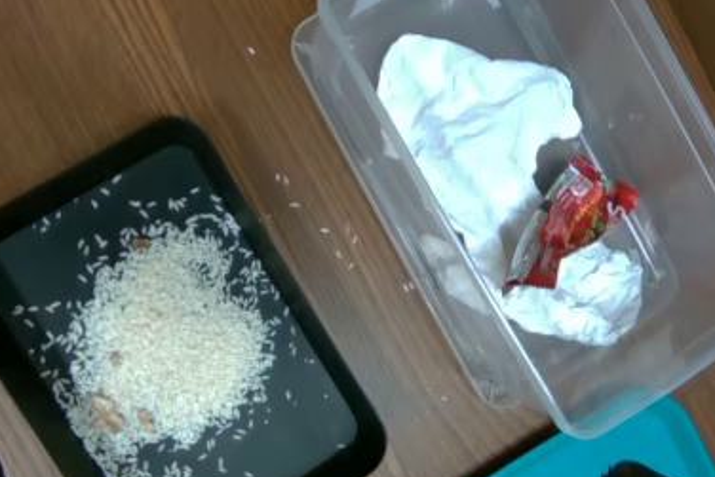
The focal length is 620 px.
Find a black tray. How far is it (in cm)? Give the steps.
Pixel: (10, 263)
Endpoints: (38, 437), (290, 274)
Size in the image = sqrt((290 - 38)^2 + (437 - 274)^2) = 300 px
Actual size: about 20.1 cm
Distance = focal length * actual size / size in the image = 620 * 20.1 / 300 = 41.5 cm
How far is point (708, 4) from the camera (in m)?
0.486
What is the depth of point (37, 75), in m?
0.415
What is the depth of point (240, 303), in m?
0.433
